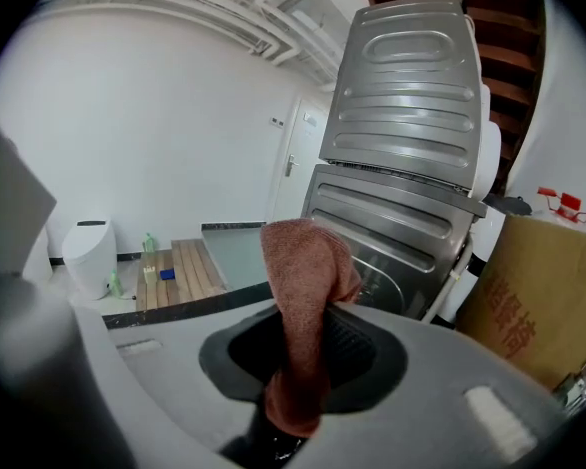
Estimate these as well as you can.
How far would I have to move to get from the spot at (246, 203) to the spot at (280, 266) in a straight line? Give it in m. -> About 2.047 metres.
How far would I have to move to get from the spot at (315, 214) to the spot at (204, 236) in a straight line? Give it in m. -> About 1.590 metres.
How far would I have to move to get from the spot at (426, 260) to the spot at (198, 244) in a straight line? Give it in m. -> About 1.886 metres.
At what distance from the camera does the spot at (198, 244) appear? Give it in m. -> About 1.565 metres.
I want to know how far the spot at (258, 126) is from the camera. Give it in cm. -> About 160.2 centimetres.
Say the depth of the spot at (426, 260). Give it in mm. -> About 295 millimetres.
